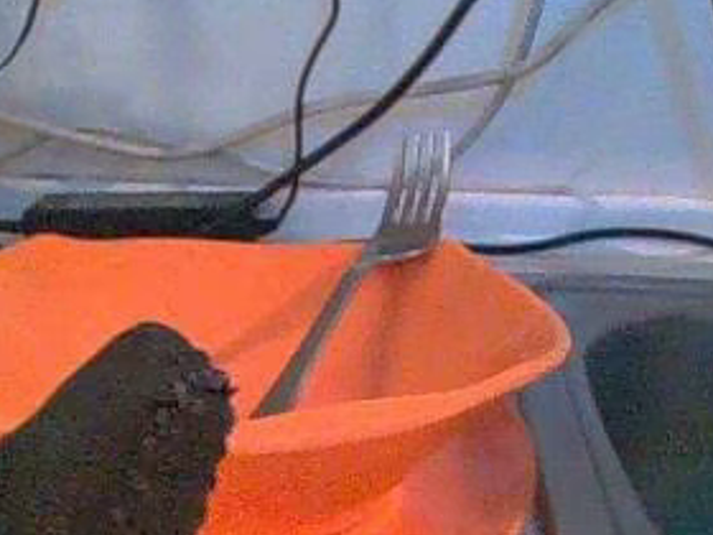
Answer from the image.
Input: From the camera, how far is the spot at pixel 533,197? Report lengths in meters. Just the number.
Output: 0.623
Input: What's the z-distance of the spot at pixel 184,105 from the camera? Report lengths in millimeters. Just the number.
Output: 626
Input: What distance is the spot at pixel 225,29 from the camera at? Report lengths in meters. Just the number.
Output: 0.612
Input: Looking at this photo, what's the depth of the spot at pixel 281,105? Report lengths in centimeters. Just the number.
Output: 62.0
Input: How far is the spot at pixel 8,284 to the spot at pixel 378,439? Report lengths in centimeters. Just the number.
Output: 16.4
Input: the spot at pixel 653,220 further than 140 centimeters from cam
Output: No
